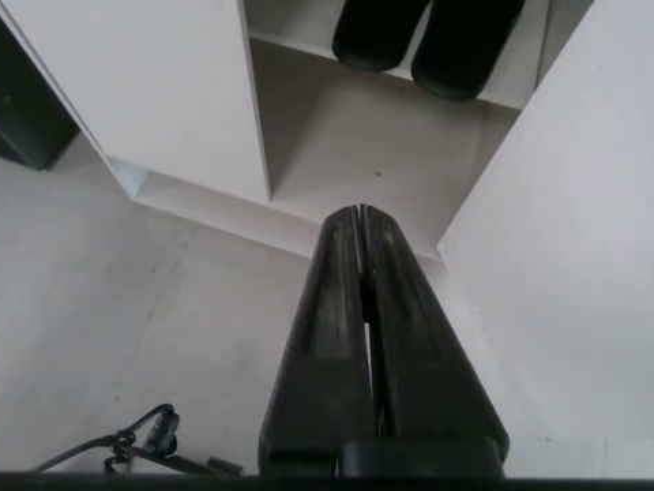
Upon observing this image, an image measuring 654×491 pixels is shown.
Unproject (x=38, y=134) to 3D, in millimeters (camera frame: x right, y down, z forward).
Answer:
(-547, -211, 834)

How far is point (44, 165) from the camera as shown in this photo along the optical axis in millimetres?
869

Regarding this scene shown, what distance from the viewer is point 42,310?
2.589ft

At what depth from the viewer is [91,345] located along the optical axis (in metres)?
0.770

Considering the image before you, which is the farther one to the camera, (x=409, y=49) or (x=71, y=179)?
(x=71, y=179)

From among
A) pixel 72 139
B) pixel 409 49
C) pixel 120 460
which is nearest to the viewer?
pixel 409 49

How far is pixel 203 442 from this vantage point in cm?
72.4

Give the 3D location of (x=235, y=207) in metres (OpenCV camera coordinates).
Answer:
(-0.176, -0.072, 0.847)

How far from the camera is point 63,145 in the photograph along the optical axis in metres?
0.900

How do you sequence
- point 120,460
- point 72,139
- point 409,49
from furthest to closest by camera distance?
point 72,139
point 120,460
point 409,49

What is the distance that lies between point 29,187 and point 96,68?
0.455 m

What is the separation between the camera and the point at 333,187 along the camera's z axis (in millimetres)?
733

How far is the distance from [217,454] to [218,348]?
0.171 metres

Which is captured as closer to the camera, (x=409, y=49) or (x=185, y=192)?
(x=409, y=49)

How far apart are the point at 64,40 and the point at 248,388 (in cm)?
56.8

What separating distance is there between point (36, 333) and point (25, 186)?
30.0 cm

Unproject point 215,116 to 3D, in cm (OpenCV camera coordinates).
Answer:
(-13.8, -16.0, 54.9)

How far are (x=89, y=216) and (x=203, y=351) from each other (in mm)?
357

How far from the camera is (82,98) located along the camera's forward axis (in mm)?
609

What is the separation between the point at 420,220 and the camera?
70.1cm

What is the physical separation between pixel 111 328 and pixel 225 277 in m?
0.216

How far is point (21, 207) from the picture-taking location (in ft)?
2.811

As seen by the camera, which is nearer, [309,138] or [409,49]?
[409,49]
